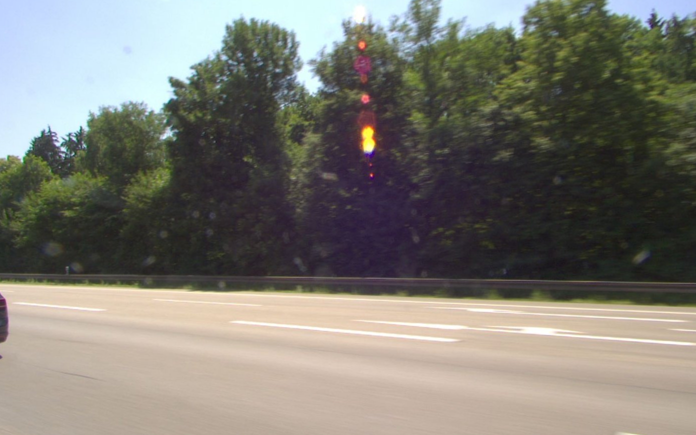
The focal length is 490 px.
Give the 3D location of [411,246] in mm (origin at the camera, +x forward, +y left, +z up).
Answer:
(27082, -3535, -1574)

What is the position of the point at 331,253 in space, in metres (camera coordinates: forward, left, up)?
(29.70, 0.96, -2.11)

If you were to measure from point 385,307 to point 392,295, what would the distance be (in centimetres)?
652

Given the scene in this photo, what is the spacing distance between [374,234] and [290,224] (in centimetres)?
778

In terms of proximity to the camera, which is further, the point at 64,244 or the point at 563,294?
the point at 64,244

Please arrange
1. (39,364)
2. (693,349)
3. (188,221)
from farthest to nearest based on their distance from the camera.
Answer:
(188,221) → (693,349) → (39,364)

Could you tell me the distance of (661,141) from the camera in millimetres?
22192

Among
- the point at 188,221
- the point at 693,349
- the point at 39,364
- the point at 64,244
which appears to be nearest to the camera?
the point at 39,364

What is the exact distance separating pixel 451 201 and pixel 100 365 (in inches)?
850

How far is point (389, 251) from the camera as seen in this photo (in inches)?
1184

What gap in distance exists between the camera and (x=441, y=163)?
2771cm

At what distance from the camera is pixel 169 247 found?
3885cm

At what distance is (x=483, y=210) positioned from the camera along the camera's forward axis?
24.4m

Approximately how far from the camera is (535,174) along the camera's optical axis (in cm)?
2298

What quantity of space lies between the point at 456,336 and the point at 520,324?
2813mm

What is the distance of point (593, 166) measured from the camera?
22.3 metres

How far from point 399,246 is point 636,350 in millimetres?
19812

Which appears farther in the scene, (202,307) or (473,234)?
(473,234)

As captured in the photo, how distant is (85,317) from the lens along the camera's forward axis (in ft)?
43.8

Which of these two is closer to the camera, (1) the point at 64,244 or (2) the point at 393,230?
(2) the point at 393,230

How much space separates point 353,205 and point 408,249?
477 centimetres

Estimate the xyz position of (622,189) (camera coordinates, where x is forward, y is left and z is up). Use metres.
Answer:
(22.60, -12.91, 1.28)

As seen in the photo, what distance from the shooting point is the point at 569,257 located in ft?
73.3
